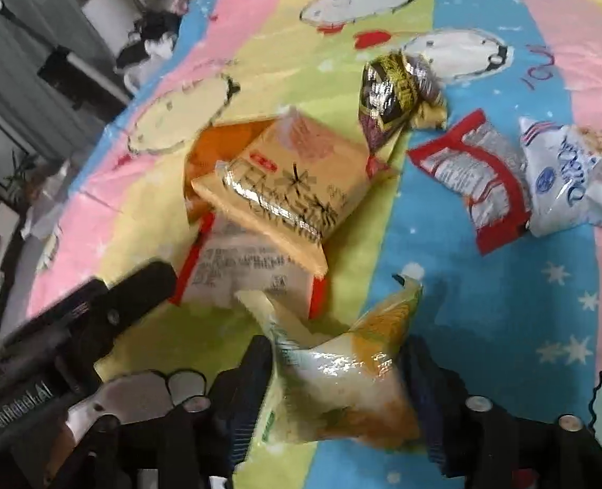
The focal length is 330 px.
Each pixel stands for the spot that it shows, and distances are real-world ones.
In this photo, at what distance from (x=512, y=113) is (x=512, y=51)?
9.7 cm

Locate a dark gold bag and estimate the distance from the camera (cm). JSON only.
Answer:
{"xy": [395, 93], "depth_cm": 16.5}

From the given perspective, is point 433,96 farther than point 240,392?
Yes

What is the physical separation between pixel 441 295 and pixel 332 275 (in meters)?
0.055

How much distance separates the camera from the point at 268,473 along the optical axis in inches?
4.77

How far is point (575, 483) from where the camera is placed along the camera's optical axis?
3.4 cm

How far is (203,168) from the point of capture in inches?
7.54

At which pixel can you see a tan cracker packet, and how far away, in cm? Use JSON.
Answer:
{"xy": [279, 188], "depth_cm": 15.0}

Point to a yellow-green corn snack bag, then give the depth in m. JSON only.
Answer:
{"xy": [342, 372], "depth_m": 0.097}

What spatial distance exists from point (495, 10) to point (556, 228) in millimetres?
313

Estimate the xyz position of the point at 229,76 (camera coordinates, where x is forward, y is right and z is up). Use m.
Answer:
(0.331, -0.086, 0.192)

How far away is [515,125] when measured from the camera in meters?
0.165

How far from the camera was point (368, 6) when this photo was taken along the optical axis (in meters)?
0.325

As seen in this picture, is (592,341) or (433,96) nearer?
(592,341)

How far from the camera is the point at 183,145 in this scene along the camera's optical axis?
11.38 inches

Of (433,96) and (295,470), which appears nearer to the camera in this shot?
(295,470)

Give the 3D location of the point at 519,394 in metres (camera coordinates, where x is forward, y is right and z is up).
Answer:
(0.100, 0.087, -0.061)

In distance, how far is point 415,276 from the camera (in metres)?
0.148

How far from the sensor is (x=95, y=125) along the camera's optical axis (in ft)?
4.576

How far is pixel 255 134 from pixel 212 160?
3.0cm

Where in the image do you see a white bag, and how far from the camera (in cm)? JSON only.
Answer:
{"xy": [584, 183], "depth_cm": 9.4}
